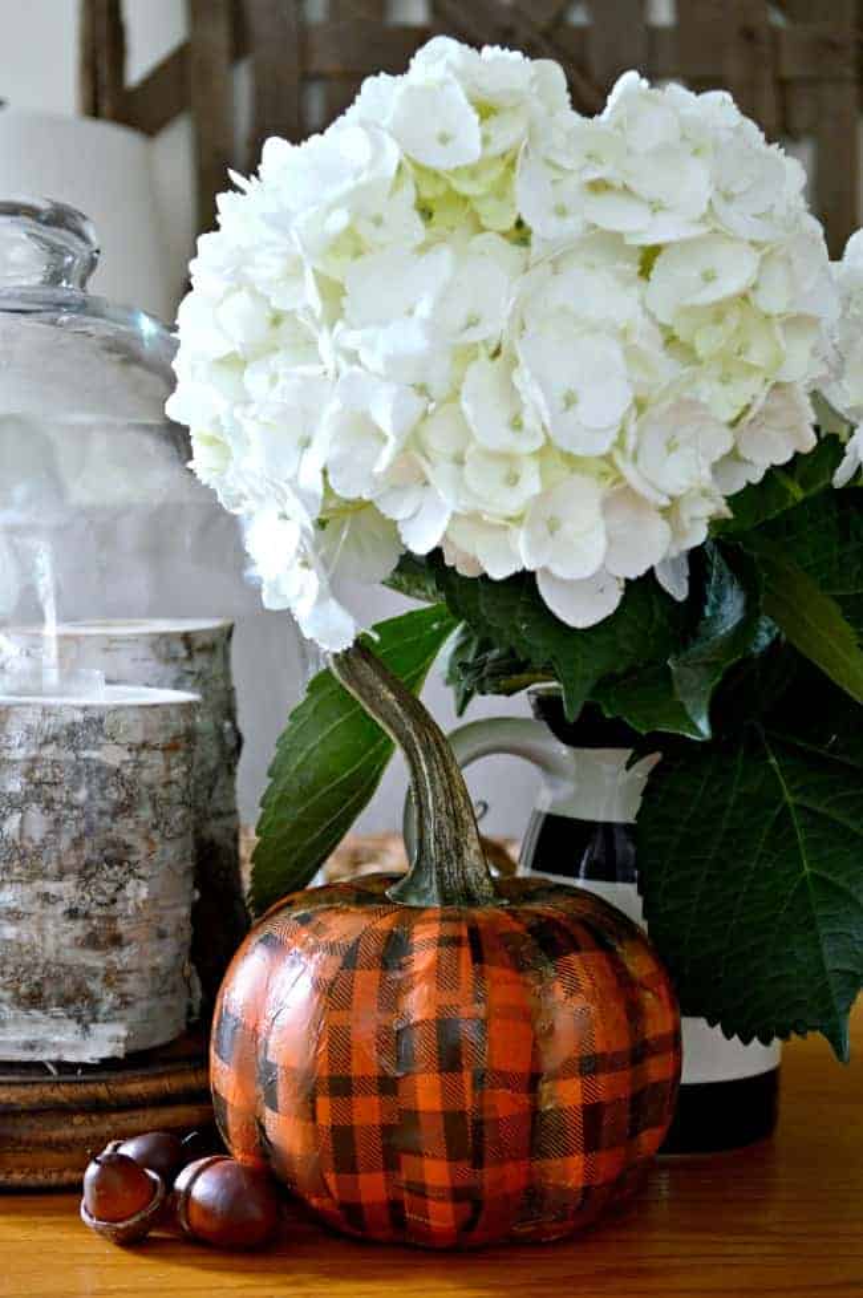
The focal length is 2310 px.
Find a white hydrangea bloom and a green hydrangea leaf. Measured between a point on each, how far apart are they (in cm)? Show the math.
White hydrangea bloom: pixel (509, 335), depth ≈ 56.4 cm
Green hydrangea leaf: pixel (333, 761), depth ≈ 70.0 cm
Offset in the image plane ≈ 12.1 cm
Depth offset = 70.0 − 56.4 = 13.6 cm
Total distance = √(offset in the image plane² + depth offset²) = √(12.1² + 13.6²) = 18.2 cm
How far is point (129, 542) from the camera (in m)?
0.818
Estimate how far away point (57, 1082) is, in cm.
66.3
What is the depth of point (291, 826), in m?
0.705
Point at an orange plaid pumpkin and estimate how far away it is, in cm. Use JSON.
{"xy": [445, 1034], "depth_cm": 58.7}
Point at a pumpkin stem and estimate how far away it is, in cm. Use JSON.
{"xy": [433, 789], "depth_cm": 63.4}
